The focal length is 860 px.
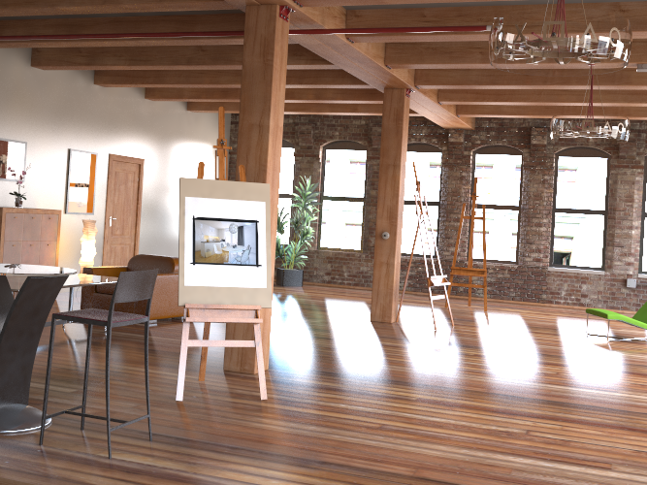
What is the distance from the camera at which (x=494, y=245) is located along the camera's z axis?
51.9ft

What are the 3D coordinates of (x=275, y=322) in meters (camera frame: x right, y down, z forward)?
(-0.59, 0.98, 10.64)

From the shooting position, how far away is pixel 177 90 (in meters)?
14.0

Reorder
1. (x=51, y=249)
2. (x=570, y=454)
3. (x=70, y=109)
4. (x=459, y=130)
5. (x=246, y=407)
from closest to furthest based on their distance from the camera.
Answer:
1. (x=570, y=454)
2. (x=246, y=407)
3. (x=51, y=249)
4. (x=70, y=109)
5. (x=459, y=130)

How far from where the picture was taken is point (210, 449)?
15.9ft

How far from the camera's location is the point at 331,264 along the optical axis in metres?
16.7

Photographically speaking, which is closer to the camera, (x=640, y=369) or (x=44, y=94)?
(x=640, y=369)

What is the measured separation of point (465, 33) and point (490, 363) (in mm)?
3205

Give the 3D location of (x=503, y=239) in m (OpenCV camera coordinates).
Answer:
(3.28, -0.07, 15.76)

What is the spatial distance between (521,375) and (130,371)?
350 cm

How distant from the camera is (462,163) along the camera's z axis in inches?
623

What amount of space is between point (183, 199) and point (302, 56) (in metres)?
4.34

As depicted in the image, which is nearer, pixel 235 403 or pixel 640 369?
pixel 235 403

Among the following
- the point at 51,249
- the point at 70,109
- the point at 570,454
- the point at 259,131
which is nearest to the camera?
the point at 570,454

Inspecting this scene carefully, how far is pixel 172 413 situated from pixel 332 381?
1790 mm

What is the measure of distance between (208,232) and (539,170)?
10.3 metres

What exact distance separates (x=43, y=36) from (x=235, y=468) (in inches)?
235

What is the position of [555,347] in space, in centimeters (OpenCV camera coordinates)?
(265, 120, 998)

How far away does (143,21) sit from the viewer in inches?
361

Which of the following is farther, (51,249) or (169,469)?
(51,249)

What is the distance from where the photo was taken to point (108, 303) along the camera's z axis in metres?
10.0

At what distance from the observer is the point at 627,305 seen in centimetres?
1493

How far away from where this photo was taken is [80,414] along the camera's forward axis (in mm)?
4853
